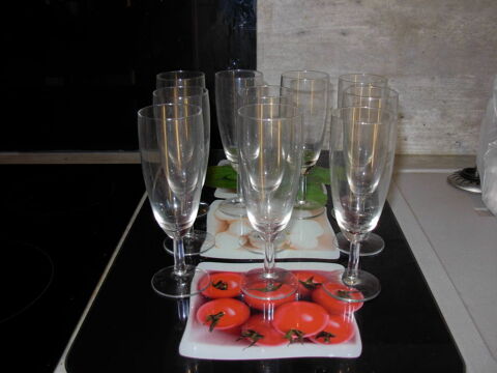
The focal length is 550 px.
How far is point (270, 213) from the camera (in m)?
0.485
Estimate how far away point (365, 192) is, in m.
0.480
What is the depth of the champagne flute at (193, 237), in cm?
59.6
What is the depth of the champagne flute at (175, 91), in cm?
68.6
